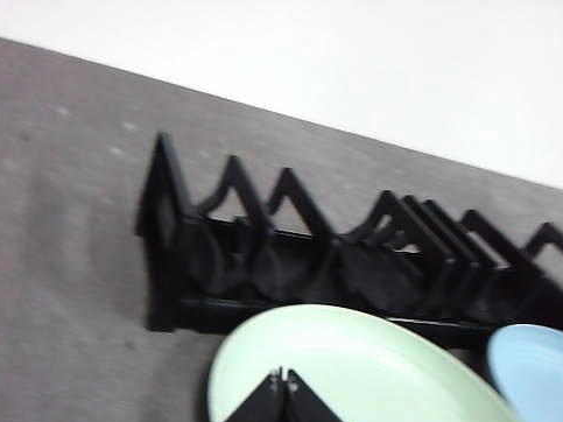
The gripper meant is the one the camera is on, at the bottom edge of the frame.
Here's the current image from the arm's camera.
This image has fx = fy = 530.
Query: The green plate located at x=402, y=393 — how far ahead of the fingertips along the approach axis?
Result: 194 millimetres.
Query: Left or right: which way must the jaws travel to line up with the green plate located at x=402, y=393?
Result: Right.
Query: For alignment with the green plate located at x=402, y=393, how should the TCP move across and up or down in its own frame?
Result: 77 millimetres right; 120 millimetres down.
